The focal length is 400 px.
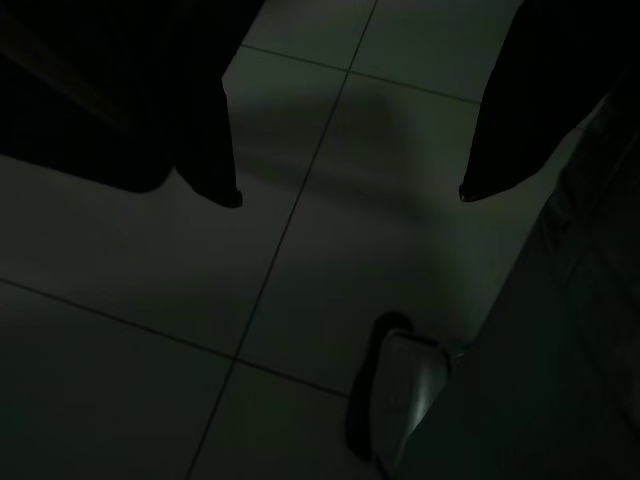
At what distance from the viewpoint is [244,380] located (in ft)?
1.78

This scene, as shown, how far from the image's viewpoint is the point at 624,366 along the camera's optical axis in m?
0.11

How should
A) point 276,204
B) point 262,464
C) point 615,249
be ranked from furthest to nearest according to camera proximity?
point 276,204, point 262,464, point 615,249

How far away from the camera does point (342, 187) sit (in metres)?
0.66

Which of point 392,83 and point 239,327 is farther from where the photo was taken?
point 392,83

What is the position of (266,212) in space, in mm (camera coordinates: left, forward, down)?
(87, 643, -56)

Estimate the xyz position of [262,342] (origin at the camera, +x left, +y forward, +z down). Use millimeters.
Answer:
(82, 563, 134)

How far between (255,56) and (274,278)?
46.4 cm

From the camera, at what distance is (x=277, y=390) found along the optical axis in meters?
0.54

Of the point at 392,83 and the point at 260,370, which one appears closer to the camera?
the point at 260,370

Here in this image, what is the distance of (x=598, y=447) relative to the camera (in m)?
0.12

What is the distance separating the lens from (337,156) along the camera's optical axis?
68.3 cm

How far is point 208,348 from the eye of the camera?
56.1 cm

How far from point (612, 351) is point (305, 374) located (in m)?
0.47

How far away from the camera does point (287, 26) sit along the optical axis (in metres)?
0.81

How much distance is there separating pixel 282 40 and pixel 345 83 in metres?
0.17

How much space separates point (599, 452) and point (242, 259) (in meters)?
0.53

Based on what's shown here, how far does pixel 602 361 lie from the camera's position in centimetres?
11.5

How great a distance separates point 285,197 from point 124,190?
0.27m

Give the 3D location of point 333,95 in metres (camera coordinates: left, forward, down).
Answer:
(-0.025, 0.738, -0.283)

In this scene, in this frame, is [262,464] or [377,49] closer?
[262,464]

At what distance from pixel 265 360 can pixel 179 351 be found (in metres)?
0.12

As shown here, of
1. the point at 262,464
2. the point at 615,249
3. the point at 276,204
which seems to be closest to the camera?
the point at 615,249
